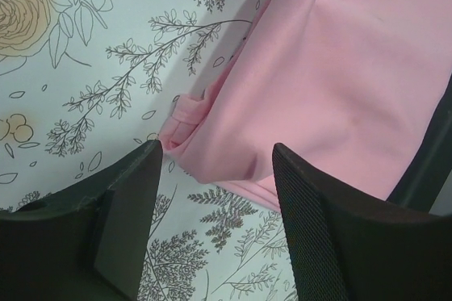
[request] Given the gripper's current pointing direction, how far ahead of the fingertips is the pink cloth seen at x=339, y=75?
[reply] Approx. 60 millimeters
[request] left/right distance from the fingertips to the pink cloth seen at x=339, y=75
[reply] 77 millimeters right
